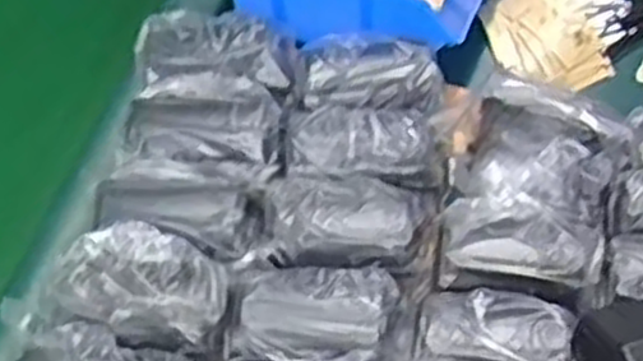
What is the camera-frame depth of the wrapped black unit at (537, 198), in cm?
43.5
